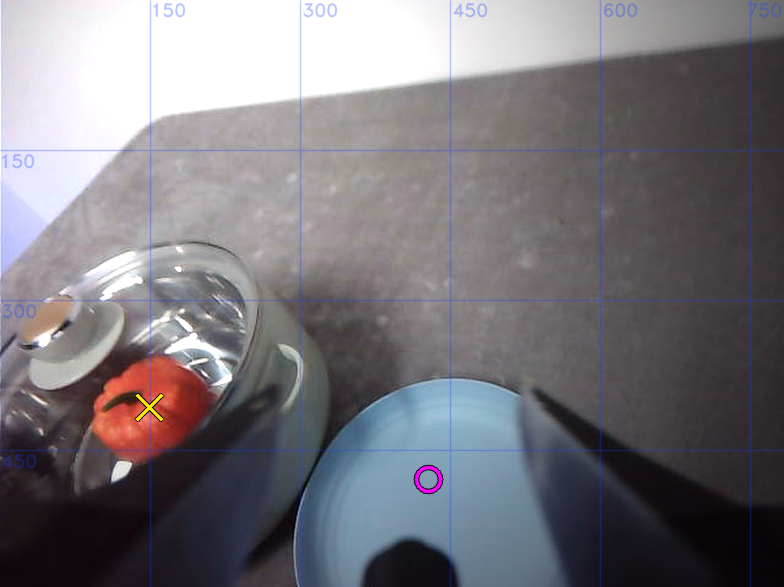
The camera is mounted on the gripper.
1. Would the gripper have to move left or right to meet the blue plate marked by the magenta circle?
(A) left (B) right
B
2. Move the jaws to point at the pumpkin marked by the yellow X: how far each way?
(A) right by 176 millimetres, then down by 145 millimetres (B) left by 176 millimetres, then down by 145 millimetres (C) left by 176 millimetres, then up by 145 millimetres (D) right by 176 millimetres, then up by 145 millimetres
B
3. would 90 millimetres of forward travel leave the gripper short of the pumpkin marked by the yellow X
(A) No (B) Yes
B
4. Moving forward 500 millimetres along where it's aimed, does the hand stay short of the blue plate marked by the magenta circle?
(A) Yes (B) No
B
